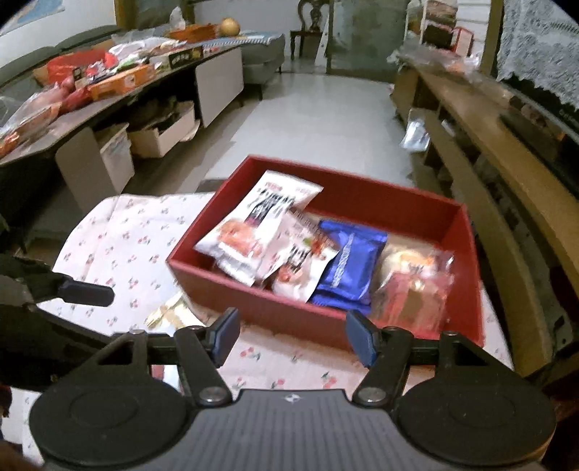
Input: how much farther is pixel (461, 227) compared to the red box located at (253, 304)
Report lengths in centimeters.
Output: 4.7 cm
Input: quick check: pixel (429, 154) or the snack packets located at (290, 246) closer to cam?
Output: The snack packets located at (290, 246)
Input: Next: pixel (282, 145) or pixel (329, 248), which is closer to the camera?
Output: Pixel (329, 248)
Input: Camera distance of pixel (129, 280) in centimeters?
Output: 28.6 cm
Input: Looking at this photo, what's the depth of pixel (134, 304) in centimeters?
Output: 26.5 cm
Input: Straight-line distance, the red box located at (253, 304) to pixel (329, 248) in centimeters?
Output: 9.7 cm
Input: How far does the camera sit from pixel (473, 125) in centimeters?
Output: 37.3 cm
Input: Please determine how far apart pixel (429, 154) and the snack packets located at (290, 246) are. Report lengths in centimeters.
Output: 69.0 cm
